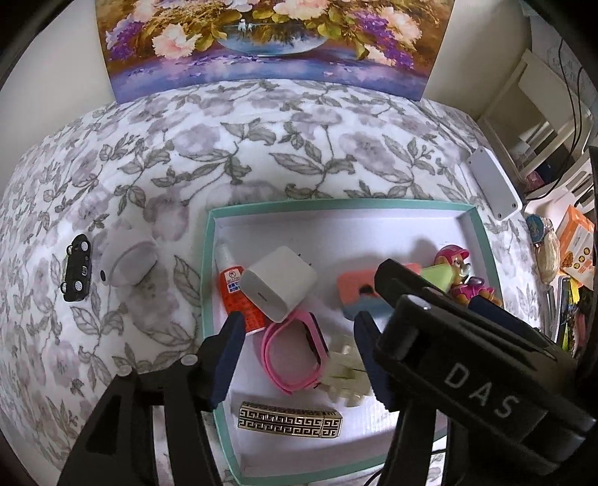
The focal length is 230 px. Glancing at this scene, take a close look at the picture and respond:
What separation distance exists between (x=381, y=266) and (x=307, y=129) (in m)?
0.213

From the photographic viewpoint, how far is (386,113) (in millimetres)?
288

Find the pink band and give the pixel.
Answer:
(295, 355)

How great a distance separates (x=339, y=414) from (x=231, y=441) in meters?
0.091

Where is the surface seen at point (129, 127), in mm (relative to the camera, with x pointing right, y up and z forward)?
(-264, 202, 243)

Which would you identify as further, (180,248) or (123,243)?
(180,248)

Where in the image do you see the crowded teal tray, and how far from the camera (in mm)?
[209,262], 171 mm

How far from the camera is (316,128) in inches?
9.98

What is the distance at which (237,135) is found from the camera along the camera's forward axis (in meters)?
0.233

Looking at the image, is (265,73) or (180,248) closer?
(180,248)

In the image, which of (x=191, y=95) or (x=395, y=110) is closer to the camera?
(x=191, y=95)

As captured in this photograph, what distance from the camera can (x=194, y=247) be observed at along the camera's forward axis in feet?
0.640

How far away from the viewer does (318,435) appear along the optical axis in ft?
0.451

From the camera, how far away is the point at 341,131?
10.20 inches

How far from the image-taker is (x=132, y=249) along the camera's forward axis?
0.152 meters

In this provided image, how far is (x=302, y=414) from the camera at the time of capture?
0.145 metres

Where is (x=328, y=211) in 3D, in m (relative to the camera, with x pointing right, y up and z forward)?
(0.027, 0.041, 0.201)

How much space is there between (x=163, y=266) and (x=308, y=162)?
183 mm

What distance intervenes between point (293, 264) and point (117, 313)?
177mm
